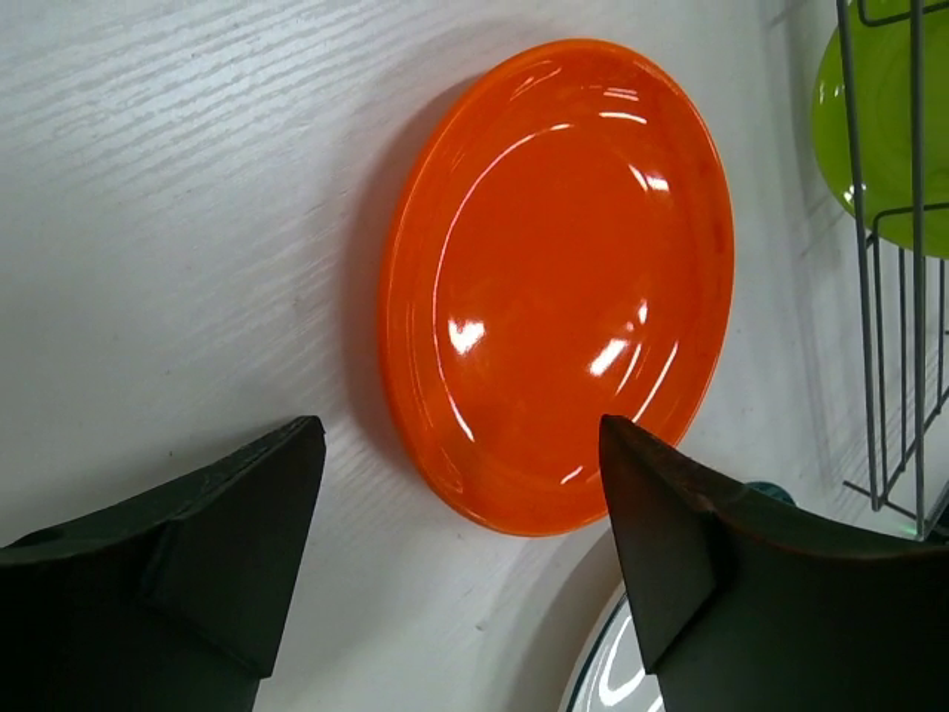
Should a centred tool travel away from or towards the right side of the frame to grab the plain lime green plate at pixel 881,48? Format: JSON -> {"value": "towards"}
Was the camera aimed too far right to have the dish rack at pixel 897,426 centred? Format: JSON -> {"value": "no"}
If an object sitting exactly at the photo's centre swapped places with the dish rack at pixel 897,426, which way would the dish rack at pixel 897,426 move, left or right? Format: JSON -> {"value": "left"}
